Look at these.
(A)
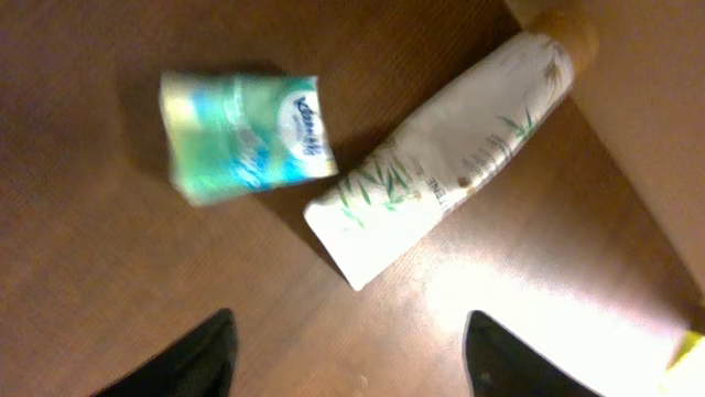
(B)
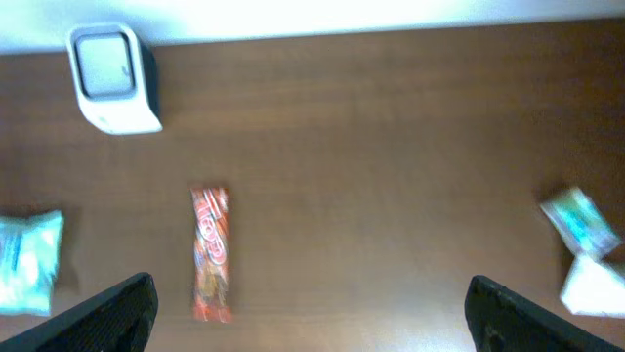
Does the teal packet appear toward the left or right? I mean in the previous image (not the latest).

left

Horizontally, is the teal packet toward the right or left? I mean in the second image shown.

right

